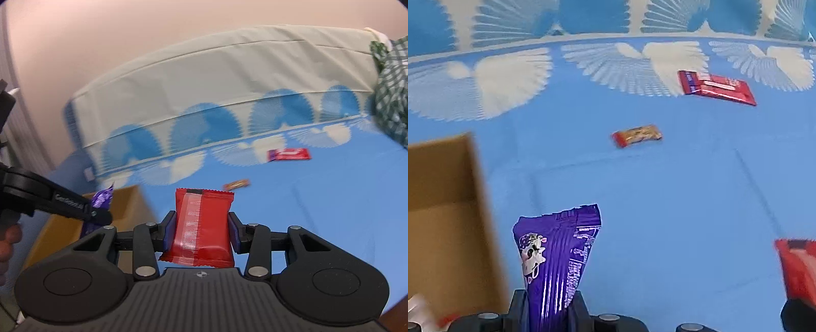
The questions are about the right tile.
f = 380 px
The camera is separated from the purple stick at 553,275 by 5.3 inches.
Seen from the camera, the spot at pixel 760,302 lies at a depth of 16.0 inches.
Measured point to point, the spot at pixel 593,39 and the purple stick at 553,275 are 23.1 inches apart.
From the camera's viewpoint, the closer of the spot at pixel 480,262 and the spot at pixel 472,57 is the spot at pixel 480,262.
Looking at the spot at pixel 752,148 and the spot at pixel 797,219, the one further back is the spot at pixel 752,148.
